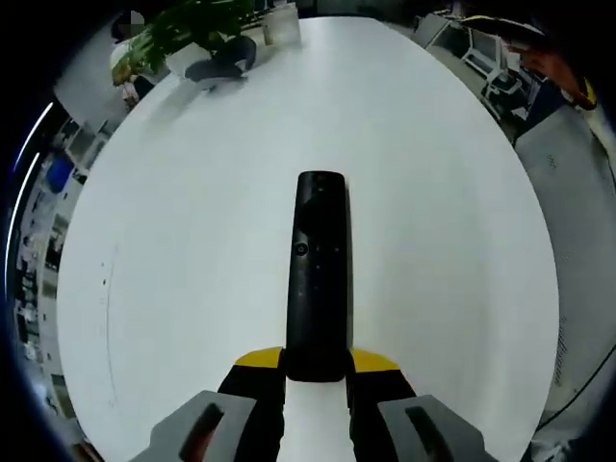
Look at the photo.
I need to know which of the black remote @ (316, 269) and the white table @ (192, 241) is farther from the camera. That would be the white table.
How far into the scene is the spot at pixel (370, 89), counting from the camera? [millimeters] Roughly 216 millimeters from the viewpoint.
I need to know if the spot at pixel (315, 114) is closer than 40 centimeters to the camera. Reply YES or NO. YES
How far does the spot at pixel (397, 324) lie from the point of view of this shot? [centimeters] 13.0 centimeters.
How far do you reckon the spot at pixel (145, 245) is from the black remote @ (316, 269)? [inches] That's roughly 8.2 inches.
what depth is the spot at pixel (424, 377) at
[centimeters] Roughly 11.3 centimeters.
